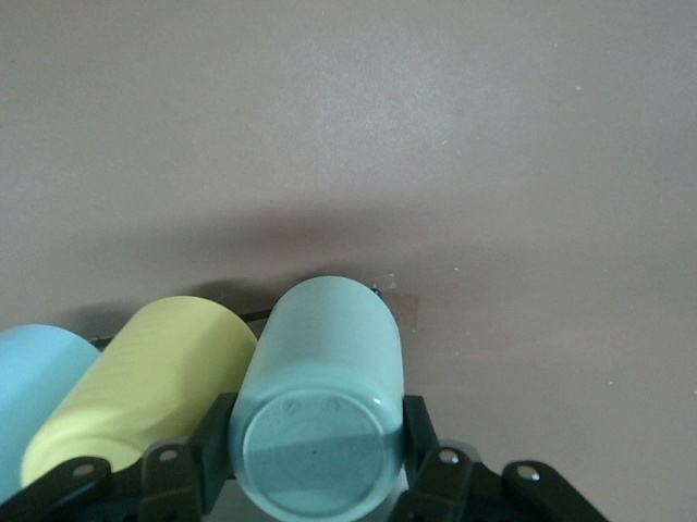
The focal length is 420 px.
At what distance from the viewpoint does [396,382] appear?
15.4cm

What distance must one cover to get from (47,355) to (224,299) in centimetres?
11.0

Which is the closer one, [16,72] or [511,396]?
[16,72]

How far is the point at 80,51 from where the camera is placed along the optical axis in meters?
0.249

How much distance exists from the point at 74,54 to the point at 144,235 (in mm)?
113

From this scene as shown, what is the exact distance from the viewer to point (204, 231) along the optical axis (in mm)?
274

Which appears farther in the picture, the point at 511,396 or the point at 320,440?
the point at 511,396

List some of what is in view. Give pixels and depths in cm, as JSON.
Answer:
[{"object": "yellow cup", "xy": [143, 381], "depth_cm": 15.2}, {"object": "sage-green cup", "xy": [321, 393], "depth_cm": 13.2}, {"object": "light blue cup", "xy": [38, 371], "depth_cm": 18.1}]

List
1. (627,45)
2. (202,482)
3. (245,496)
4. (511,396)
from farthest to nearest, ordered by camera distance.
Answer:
(511,396) → (627,45) → (245,496) → (202,482)

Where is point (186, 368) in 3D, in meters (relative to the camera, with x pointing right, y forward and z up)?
(-0.065, 0.167, -0.042)

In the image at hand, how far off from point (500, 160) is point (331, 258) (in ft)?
0.414

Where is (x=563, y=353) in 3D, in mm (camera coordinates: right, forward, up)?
(152, 301, -66)

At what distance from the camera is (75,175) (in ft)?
0.866

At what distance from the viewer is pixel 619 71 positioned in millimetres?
260

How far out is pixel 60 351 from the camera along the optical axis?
0.193 m

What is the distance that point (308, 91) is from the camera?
25.8cm

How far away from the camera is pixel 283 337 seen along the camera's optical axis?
0.161 metres

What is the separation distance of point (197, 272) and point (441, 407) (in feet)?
0.646
